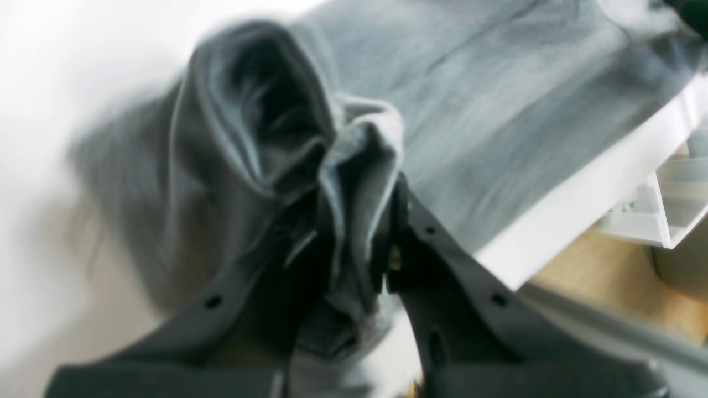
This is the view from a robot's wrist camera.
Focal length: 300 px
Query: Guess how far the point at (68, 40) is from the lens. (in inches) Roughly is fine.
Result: 6
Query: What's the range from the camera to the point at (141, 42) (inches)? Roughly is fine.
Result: 6
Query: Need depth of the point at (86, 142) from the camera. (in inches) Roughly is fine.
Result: 6
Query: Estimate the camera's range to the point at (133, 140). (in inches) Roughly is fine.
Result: 6
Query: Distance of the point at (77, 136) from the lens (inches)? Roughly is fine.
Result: 6
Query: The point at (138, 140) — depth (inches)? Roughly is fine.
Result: 6
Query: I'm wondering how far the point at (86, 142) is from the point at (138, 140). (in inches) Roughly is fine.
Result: 1
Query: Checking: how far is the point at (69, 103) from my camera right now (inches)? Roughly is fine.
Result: 6
